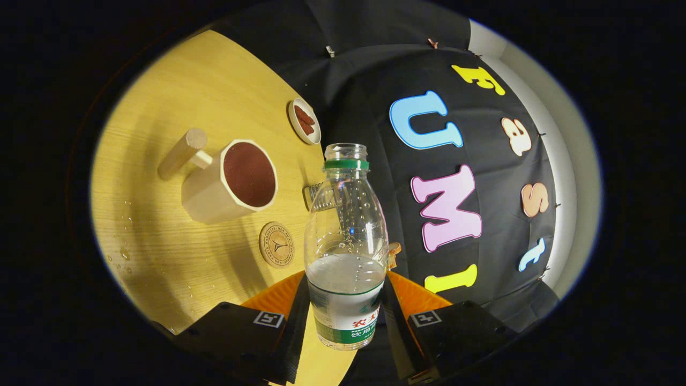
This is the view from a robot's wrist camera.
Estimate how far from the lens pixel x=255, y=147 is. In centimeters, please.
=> 18.4 cm
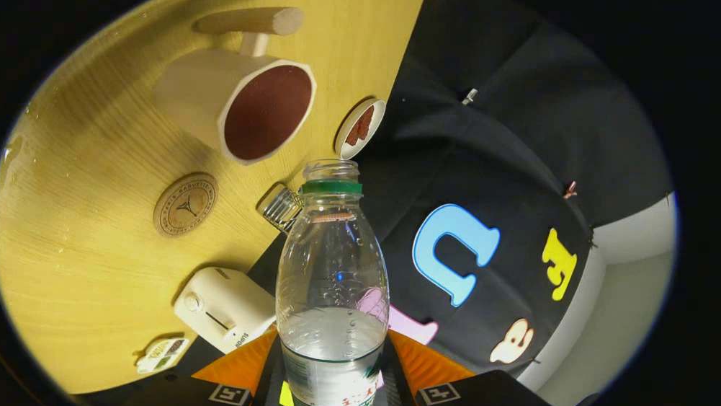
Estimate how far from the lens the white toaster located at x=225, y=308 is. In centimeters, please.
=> 26.7 cm
